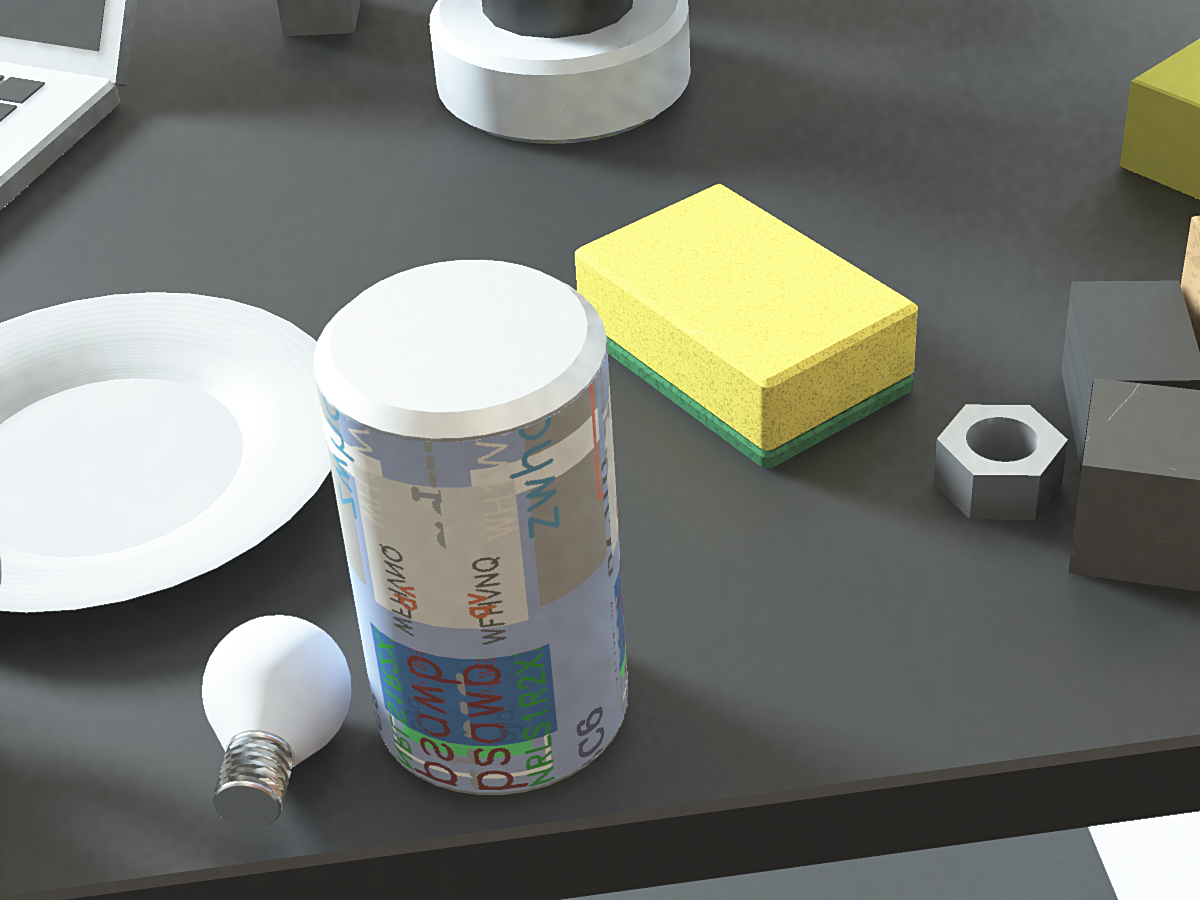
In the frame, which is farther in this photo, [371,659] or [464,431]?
[371,659]

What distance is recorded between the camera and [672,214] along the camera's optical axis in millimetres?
644

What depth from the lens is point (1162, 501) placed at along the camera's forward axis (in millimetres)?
529

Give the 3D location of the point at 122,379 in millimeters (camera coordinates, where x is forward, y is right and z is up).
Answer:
(639, -153, 23)

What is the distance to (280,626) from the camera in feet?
1.639

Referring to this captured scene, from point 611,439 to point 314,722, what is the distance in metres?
0.106

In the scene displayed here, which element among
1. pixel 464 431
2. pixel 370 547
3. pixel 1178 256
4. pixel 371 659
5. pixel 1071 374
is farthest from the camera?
pixel 1178 256

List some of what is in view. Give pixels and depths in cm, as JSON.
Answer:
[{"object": "sponge", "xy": [749, 323], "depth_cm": 59.5}, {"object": "bulb", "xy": [271, 710], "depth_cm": 48.7}]

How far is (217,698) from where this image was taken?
494 millimetres

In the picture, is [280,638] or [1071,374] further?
[1071,374]

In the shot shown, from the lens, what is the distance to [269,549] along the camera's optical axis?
578 mm

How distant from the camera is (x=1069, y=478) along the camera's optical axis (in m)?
0.584

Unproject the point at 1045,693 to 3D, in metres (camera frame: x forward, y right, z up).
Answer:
(0.518, 0.116, -0.063)

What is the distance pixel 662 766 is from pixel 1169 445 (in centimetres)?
16.1

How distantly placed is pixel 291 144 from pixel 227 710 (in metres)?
0.323

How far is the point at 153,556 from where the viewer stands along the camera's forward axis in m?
0.562

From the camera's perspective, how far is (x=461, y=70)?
2.431 feet

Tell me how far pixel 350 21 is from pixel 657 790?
431 mm
